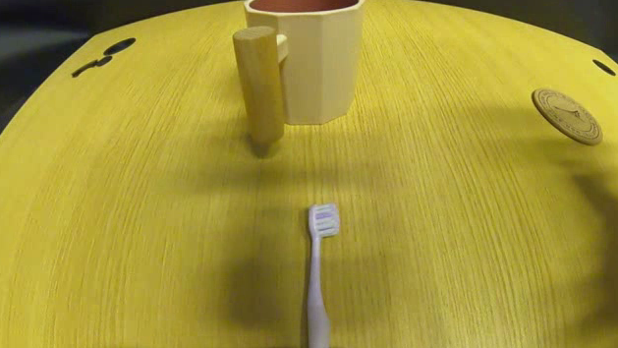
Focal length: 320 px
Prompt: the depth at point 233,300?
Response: About 14.3 centimeters

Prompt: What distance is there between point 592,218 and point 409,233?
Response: About 16.3 centimeters

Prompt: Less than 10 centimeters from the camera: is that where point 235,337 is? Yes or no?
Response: No

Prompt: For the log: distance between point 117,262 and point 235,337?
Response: About 9.0 centimeters

